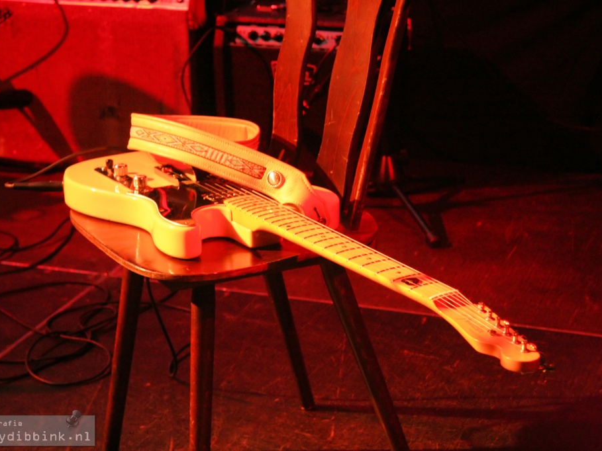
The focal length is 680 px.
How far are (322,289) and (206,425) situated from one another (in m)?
0.96

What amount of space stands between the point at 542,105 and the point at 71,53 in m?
1.83

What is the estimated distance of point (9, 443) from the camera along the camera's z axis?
45.7 inches

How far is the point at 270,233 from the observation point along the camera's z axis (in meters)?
0.80

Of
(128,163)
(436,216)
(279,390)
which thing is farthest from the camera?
(436,216)

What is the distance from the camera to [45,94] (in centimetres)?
261

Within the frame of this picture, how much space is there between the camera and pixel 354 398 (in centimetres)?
132

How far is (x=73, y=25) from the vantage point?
2508 millimetres

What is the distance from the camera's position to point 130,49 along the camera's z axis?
98.4 inches

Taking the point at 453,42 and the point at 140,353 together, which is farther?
the point at 453,42

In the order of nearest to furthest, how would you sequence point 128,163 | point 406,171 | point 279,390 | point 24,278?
point 128,163 → point 279,390 → point 24,278 → point 406,171

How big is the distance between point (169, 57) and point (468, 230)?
124 centimetres

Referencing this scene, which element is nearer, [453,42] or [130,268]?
[130,268]

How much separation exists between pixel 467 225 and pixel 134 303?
1.48 m

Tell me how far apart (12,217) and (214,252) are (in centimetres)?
164

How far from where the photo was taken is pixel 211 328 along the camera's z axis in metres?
0.82

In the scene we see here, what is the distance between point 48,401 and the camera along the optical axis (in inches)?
50.4

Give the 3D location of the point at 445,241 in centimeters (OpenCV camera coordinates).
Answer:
(44, 5, 210)

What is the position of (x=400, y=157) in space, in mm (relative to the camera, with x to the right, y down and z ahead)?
(350, -242, 2402)

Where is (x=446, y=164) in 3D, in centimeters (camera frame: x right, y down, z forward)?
(61, -25, 286)

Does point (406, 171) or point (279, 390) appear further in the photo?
point (406, 171)

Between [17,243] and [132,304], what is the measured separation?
3.91 ft

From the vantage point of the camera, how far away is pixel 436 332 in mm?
1574
